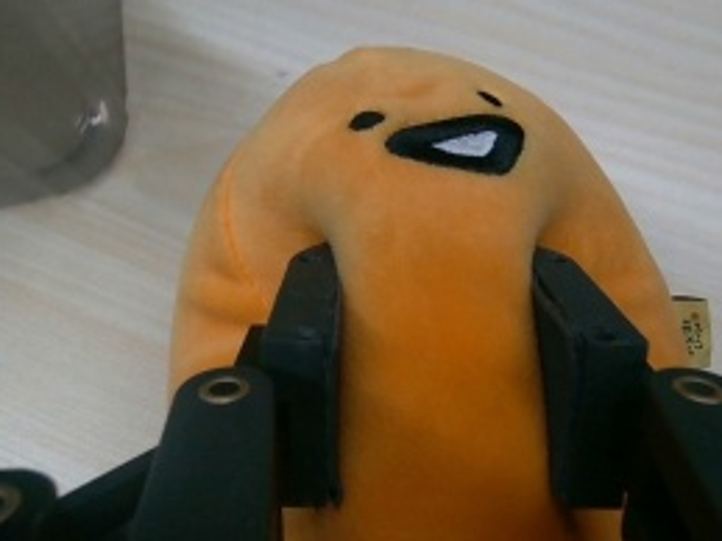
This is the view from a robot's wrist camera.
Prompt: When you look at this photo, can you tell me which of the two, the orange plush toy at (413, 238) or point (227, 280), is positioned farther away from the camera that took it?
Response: point (227, 280)

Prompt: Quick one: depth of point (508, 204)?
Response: 9.8 centimetres

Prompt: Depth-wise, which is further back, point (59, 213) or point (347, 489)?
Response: point (59, 213)

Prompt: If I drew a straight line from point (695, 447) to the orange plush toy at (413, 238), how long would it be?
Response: 4.6 centimetres

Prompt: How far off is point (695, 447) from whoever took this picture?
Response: 6.0 centimetres

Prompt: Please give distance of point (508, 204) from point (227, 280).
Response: 5.6 centimetres

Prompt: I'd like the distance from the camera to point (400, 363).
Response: 8.6 centimetres

